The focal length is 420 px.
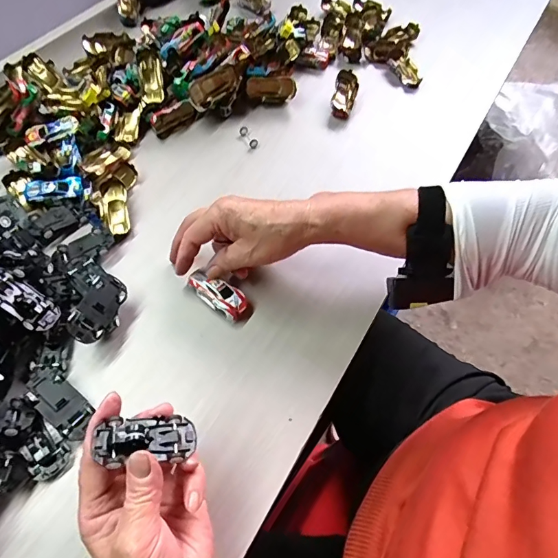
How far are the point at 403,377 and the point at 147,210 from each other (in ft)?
1.252

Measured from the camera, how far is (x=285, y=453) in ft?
1.141

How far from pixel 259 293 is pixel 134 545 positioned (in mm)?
234

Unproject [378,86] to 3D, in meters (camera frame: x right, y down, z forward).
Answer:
(0.144, -0.278, 0.613)

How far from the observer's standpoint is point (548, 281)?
350 mm

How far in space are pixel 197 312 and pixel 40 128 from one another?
0.304 m

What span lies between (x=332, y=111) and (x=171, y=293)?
319 mm

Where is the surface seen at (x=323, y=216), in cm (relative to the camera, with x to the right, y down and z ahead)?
(3.7, -5.2, 35.0)

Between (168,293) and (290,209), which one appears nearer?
(290,209)

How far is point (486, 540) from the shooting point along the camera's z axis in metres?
0.224

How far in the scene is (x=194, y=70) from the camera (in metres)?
0.508

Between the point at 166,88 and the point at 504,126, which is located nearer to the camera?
the point at 166,88

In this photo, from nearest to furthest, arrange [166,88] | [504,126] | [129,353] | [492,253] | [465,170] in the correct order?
[492,253] → [129,353] → [166,88] → [504,126] → [465,170]

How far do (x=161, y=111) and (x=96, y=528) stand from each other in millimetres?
439

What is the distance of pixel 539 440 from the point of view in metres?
0.235

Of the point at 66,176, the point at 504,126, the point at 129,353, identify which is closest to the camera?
the point at 129,353

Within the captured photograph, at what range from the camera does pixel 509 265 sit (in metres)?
0.353

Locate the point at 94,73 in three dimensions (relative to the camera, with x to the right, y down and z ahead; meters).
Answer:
(-0.234, -0.261, 0.537)

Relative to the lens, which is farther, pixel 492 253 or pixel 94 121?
pixel 94 121

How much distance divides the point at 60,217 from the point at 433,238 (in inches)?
14.57

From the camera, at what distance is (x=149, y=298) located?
1.348 feet

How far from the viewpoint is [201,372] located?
1.241 feet

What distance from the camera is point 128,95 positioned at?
0.514 metres
